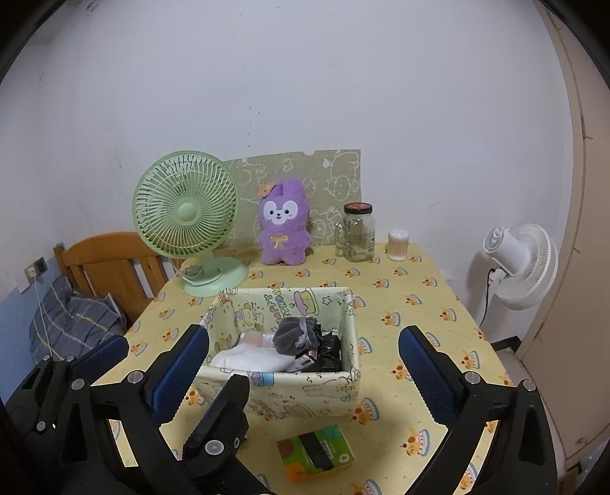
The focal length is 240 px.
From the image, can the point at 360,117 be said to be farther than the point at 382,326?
Yes

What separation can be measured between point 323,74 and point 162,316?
724 mm

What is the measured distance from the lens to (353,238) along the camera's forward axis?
0.569m

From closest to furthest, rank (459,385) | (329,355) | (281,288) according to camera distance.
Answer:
(459,385) < (329,355) < (281,288)

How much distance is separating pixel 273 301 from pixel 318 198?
39.4 centimetres

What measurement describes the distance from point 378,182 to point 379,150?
9.4cm

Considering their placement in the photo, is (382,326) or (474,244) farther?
(474,244)

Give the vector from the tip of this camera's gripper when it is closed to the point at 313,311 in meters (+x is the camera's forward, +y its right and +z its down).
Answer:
(0.214, 0.014, 0.038)

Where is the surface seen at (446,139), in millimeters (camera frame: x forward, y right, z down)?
(534, 426, -361)

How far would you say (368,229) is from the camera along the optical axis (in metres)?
0.561

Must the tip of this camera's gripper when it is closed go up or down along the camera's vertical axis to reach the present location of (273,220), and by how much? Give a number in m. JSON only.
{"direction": "up", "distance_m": 0.138}

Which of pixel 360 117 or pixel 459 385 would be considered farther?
pixel 360 117

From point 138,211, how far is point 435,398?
1.577 feet

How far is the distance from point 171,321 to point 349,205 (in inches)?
19.73

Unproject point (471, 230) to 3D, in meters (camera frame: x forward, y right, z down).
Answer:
(0.655, 0.582, -0.105)

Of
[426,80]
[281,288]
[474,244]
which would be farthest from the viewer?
[474,244]

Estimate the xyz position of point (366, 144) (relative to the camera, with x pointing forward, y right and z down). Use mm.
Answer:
(568, 172, -317)

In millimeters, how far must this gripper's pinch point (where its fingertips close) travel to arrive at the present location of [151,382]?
87

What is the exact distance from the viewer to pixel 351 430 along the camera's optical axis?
0.223 m

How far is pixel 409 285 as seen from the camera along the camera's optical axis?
0.477 metres

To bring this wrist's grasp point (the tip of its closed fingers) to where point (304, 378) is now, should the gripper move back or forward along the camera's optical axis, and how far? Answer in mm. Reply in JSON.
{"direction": "forward", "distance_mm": 72}

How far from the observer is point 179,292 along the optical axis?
0.530 metres

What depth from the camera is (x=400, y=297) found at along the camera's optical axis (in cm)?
44.5

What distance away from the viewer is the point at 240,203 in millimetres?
661

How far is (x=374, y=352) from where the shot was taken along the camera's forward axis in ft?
1.089

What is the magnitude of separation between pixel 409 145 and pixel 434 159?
0.091 m

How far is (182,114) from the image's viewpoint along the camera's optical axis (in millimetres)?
531
